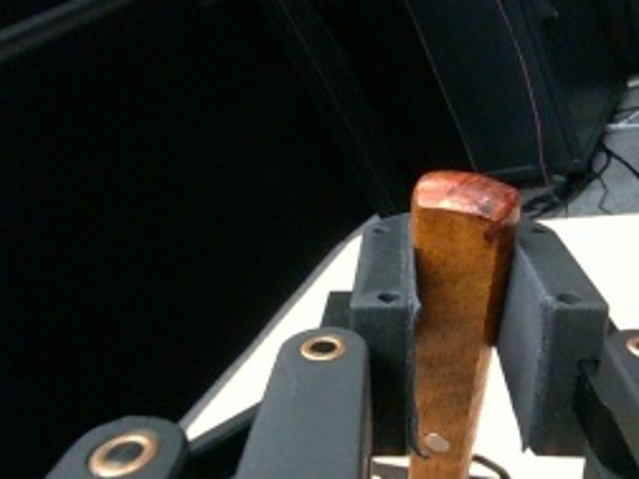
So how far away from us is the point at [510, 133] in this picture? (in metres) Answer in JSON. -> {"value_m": 1.47}
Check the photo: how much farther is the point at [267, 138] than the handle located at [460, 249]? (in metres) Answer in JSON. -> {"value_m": 1.29}
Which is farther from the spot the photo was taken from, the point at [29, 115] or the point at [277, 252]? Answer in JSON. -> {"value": "point at [277, 252]"}
